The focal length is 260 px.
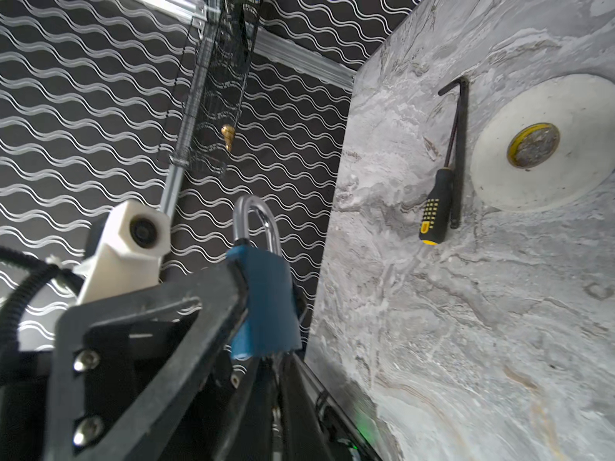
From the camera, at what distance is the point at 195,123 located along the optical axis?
58.2 centimetres

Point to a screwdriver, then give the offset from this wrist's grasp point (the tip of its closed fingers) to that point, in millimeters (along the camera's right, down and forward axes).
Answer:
[436, 208], offset (169, -75, 246)

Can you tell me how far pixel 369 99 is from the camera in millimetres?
601

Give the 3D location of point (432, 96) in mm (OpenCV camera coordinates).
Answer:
(191, -196, 422)

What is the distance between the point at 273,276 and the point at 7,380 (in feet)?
0.333

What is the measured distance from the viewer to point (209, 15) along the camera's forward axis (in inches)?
22.58

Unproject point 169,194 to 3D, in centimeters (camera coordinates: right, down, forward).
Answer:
(-31.5, -7.6, 55.1)

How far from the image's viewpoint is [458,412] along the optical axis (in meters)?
0.292

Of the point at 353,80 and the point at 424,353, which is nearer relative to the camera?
the point at 424,353

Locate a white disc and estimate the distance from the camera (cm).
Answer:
(547, 139), 26.7 cm

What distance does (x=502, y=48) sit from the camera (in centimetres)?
33.3

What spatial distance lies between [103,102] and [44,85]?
0.111 m

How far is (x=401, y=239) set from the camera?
41.8 cm

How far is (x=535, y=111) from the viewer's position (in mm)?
277

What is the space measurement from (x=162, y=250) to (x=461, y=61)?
447 millimetres

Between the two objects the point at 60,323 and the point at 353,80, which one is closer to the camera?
the point at 60,323

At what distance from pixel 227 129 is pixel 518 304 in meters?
0.493

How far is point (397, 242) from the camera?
425 millimetres

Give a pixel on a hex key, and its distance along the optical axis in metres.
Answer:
(458, 152), 0.351 metres

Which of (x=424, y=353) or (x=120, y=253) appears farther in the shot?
(x=424, y=353)
